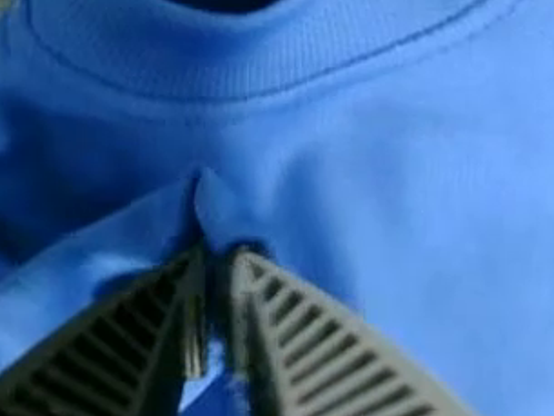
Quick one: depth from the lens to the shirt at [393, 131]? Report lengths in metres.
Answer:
About 0.153 metres from the camera.
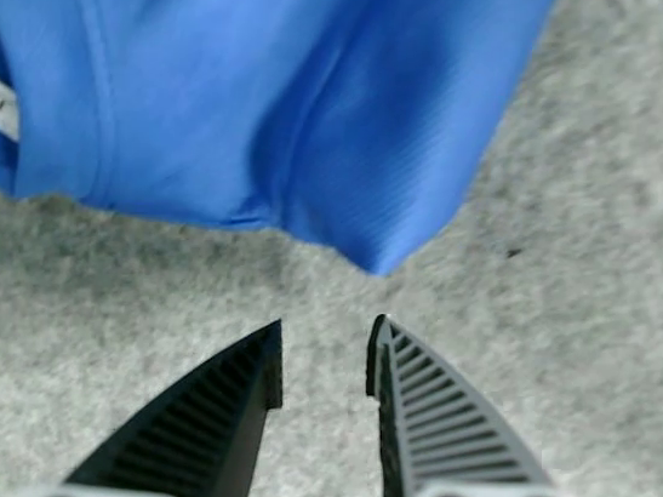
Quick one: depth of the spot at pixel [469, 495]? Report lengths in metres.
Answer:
About 0.075 metres from the camera.
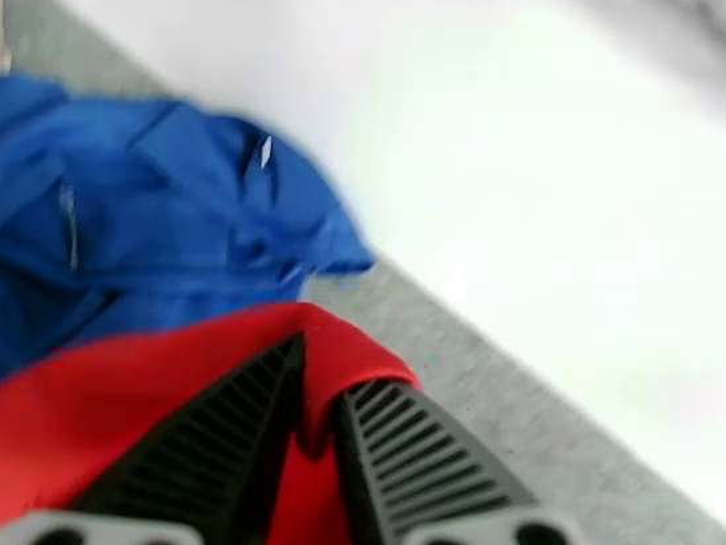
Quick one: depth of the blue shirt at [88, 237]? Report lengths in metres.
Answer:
About 0.298 metres from the camera.
